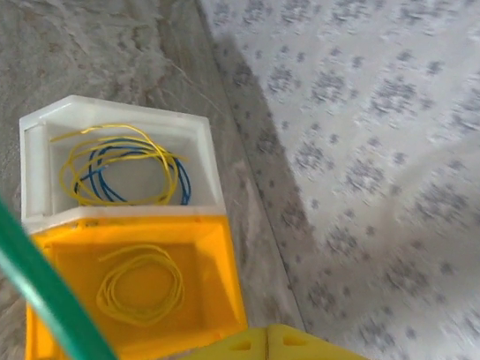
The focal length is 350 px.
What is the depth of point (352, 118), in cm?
38.6
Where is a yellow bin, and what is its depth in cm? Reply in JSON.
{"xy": [210, 315], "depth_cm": 37.7}
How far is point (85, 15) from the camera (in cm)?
44.9
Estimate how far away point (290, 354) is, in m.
0.074
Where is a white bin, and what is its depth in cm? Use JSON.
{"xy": [184, 134], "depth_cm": 39.7}
